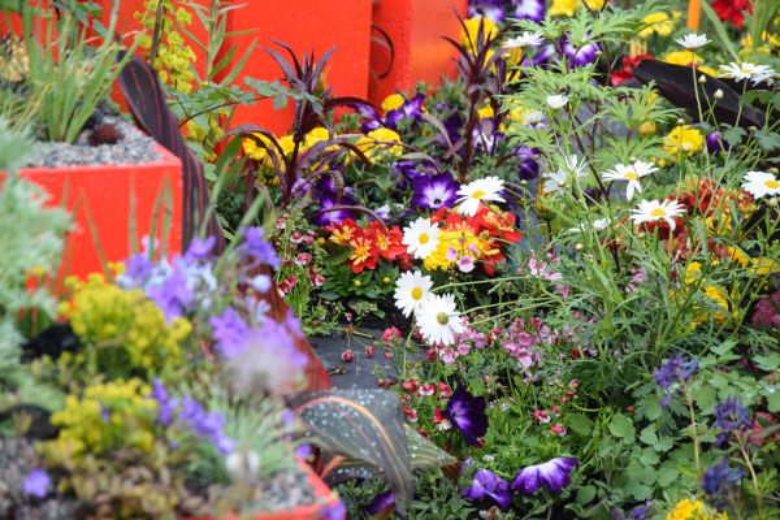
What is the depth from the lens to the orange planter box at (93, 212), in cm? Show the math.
Opposite edges: (32, 183), (178, 158)
Real size across the view ≈ 27.7 cm
Size in the image = √((178 - 32)² + (183 - 158)²) = 148 px
Focal length ≈ 1160 px
Depth = focal length × real size / size in the image = 1160 × 27.7 / 148 = 217.1 cm
